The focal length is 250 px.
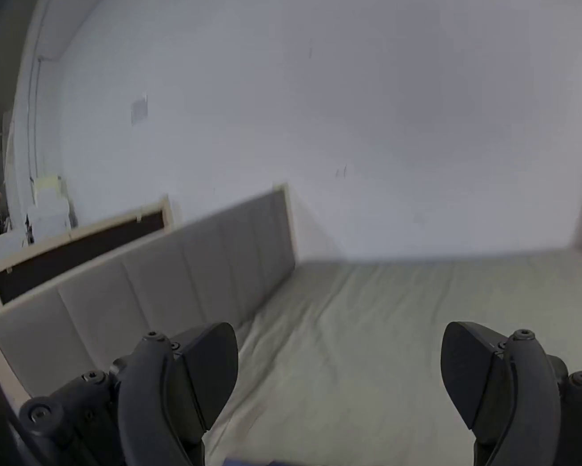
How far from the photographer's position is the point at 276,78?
1.050 metres

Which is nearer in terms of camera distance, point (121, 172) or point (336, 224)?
point (336, 224)

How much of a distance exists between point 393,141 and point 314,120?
362 millimetres

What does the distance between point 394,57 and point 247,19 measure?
807 mm

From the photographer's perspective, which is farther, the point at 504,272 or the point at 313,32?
the point at 313,32

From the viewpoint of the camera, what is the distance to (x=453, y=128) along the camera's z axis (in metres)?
0.802

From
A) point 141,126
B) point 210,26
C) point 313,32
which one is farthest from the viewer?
point 141,126

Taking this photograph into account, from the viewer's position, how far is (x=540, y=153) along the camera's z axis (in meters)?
0.650

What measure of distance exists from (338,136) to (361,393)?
954mm

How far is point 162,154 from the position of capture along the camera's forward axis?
5.044ft

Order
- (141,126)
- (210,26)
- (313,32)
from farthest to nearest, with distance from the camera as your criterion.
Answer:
(141,126)
(210,26)
(313,32)

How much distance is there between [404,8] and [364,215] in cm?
96.4

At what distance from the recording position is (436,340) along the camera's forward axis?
541 millimetres

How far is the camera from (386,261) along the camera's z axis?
1046mm

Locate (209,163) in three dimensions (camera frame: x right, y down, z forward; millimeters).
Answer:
(-479, -384, 1373)

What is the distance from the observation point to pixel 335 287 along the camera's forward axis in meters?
0.915

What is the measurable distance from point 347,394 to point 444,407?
20.5 centimetres

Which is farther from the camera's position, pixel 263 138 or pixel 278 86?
pixel 263 138

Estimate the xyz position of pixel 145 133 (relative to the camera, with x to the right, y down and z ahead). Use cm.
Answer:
(-108.1, -67.6, 156.5)

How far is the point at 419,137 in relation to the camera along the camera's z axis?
87.7 centimetres

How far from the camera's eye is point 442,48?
0.699 m

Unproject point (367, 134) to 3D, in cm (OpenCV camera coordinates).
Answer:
(31.3, -41.2, 96.7)

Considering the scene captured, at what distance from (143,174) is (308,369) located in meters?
1.784
